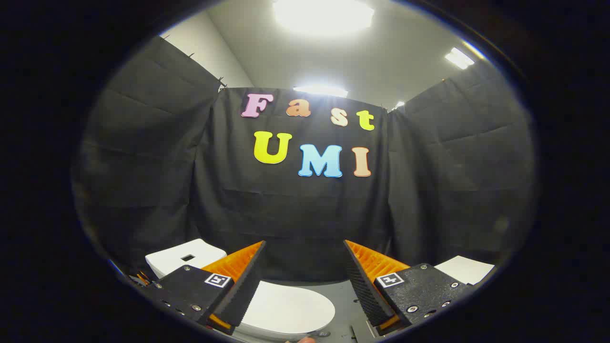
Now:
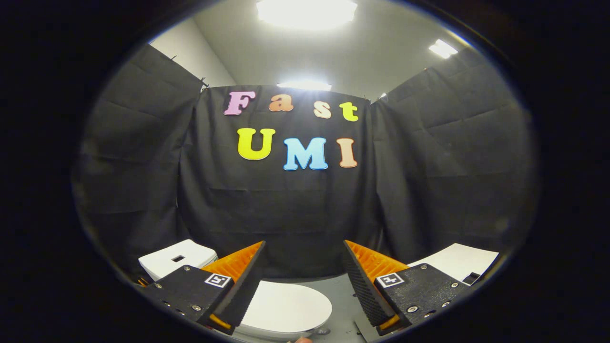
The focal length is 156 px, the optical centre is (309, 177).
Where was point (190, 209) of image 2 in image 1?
[201, 208]
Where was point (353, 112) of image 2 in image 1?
[370, 121]
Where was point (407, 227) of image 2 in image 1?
[415, 238]
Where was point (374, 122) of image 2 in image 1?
[390, 132]
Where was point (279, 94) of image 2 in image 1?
[297, 98]
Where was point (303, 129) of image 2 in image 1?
[320, 135]
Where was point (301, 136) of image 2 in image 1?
[317, 142]
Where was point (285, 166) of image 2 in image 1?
[299, 172]
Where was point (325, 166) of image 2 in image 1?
[339, 174]
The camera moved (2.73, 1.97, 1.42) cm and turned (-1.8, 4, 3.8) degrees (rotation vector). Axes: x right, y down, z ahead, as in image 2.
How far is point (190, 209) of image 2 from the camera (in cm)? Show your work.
In image 1: (201, 208)
Lens distortion: too large to triangulate
Depth by eye ~ 96.5 cm
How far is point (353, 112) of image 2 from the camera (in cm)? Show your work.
In image 1: (370, 121)
Lens distortion: too large to triangulate
Depth by eye ~ 145.1 cm
